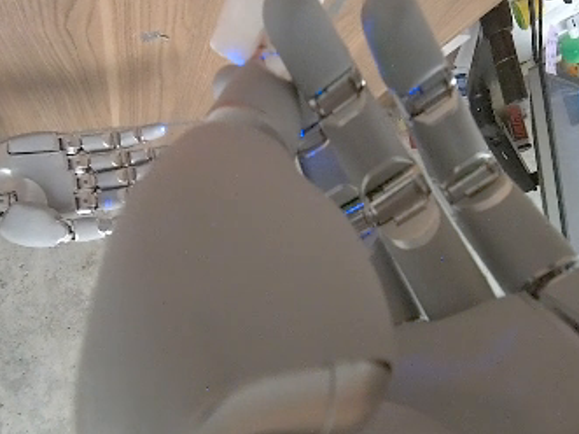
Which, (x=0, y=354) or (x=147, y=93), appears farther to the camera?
(x=0, y=354)

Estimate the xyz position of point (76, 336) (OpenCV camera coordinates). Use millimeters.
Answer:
(-436, 227, 797)

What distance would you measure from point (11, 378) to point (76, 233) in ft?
1.771

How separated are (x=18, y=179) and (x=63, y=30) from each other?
14.8 centimetres

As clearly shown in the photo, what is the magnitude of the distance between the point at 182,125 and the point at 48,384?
53.7 cm

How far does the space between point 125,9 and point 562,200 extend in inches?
29.97

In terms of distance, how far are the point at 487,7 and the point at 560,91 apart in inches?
13.59

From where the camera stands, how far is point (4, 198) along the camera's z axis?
0.396 m

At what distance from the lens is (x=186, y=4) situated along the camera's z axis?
1.347 ft

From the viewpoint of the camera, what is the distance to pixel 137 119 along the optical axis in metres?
0.656

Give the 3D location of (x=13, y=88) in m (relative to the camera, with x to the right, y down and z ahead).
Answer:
(-0.339, -0.145, 0.487)

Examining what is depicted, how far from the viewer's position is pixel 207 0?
41.2 centimetres

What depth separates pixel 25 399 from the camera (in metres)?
0.747

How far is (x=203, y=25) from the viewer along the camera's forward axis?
1.484ft

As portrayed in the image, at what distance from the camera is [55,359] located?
777 mm

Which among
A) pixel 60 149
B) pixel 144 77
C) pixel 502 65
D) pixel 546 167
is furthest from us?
pixel 546 167

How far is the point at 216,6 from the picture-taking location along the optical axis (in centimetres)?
42.3

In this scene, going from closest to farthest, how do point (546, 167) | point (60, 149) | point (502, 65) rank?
point (60, 149)
point (502, 65)
point (546, 167)

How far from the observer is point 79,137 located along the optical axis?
428 mm

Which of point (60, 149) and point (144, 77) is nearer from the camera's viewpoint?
point (60, 149)

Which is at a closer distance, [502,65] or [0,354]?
[502,65]

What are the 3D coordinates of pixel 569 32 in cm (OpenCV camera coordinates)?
(64.3, -38.8, 88.6)

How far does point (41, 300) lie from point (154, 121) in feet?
1.366
